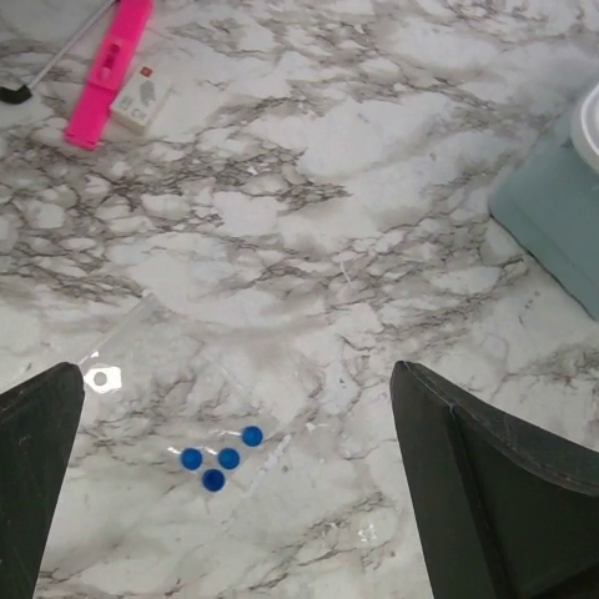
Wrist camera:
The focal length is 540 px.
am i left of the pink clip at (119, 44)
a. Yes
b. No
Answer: b. No
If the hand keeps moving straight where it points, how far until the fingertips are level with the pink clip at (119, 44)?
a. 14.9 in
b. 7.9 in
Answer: a. 14.9 in
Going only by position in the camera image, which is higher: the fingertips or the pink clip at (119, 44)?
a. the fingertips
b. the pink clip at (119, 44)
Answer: b. the pink clip at (119, 44)
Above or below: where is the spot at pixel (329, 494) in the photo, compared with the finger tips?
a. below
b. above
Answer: a. below
